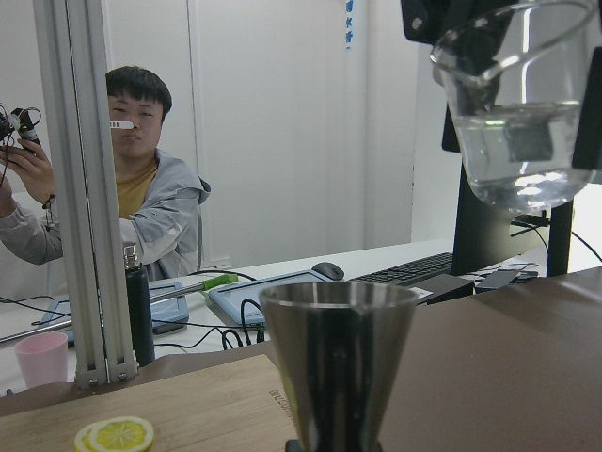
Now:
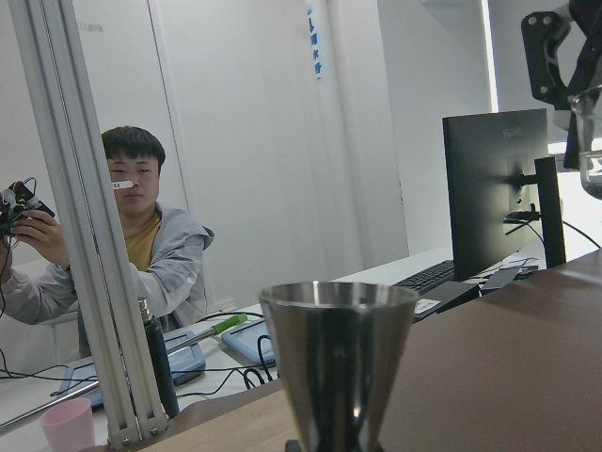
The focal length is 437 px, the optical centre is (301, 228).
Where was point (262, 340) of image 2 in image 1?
[247, 304]
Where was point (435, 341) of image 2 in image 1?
[419, 331]
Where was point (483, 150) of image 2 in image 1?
hidden
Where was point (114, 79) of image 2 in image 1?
[139, 17]
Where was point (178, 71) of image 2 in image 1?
[205, 18]
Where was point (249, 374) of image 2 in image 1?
[229, 334]
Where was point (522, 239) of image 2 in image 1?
[526, 243]
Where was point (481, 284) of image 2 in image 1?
[476, 282]
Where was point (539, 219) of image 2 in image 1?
[548, 226]
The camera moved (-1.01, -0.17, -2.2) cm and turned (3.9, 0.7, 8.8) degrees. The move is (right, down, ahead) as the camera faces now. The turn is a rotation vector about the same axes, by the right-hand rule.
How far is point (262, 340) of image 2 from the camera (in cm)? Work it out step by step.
In image 1: (247, 304)
Lens distortion: small
With the camera's turn undone = (247, 304) rotated by (-3.9, -0.7, -8.8) degrees = (256, 343)
Disparity in x = 256 − 262 = -6 px, too small to triangulate
Depth ≈ 98.4 cm
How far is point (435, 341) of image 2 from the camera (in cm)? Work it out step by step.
In image 1: (419, 331)
Lens distortion: small
With the camera's turn undone = (419, 331) rotated by (-3.9, -0.7, -8.8) degrees = (432, 343)
Disparity in x = 432 − 435 = -3 px, too small to triangulate
Depth ≈ 68.4 cm
